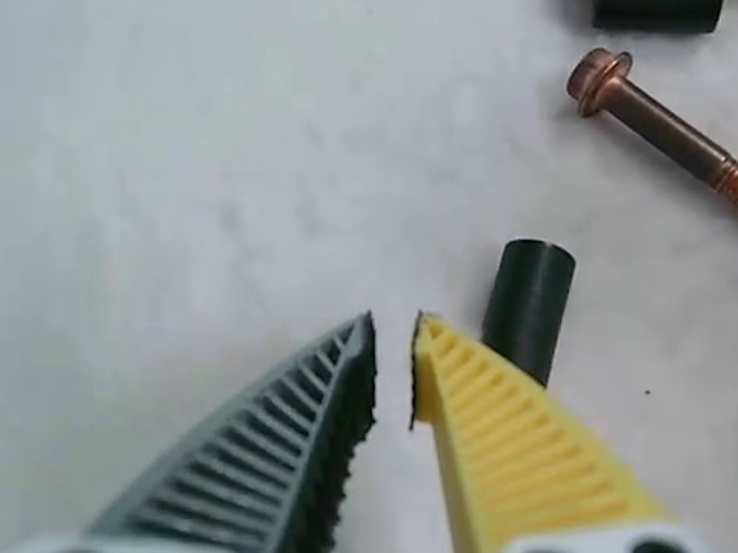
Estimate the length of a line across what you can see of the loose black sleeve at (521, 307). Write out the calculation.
Actual span ≈ 1.7 cm
Edges: (489, 300), (561, 317)
Apparent span = √((561 - 489)² + (317 - 300)²) = 74 px
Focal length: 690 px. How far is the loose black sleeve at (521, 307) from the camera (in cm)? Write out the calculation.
Depth = focal length · actual span / apparent span = 690 · 1.7 / 74 = 15.9 cm
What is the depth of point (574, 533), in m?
0.08
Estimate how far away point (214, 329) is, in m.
0.18
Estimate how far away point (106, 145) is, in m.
0.22
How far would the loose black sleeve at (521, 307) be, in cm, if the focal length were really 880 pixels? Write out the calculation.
Depth = focal length · actual span / apparent span = 880 · 1.7 / 74 = 20.2 cm
